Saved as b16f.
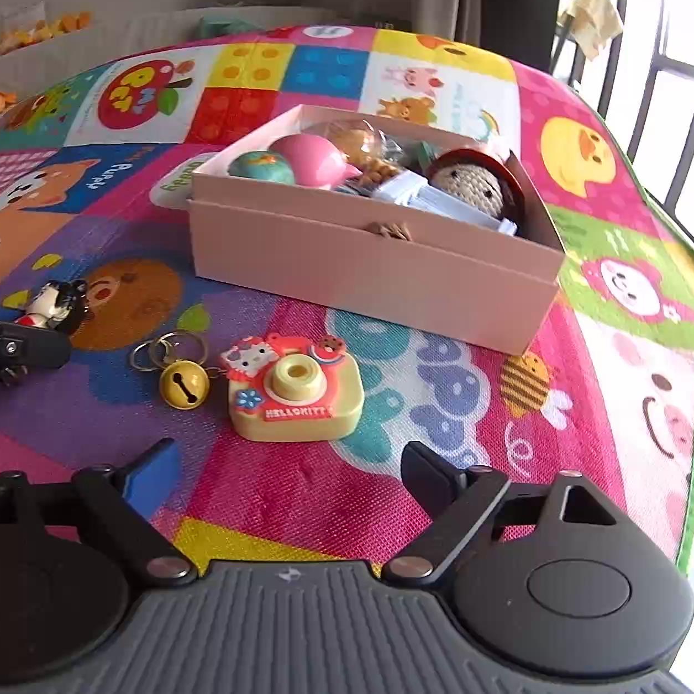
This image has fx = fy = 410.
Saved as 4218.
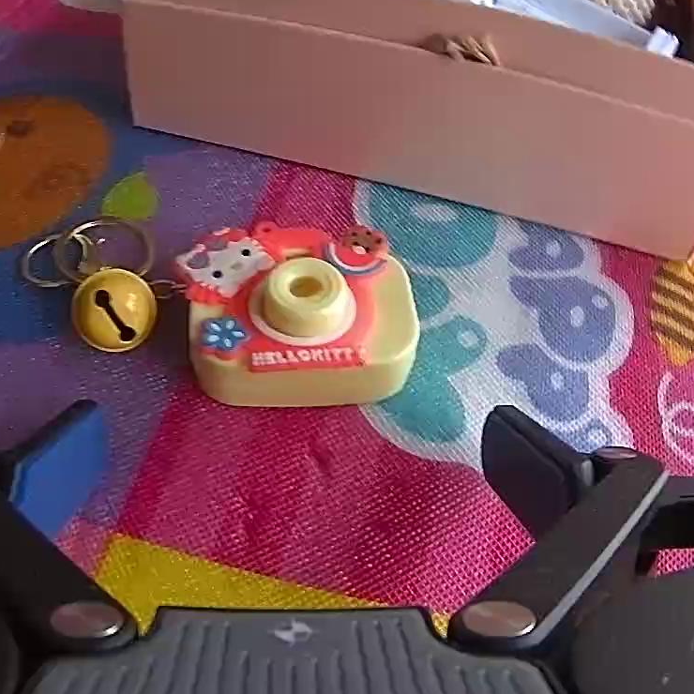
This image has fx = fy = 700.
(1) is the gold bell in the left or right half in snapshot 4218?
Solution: Left
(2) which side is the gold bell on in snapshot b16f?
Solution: Left
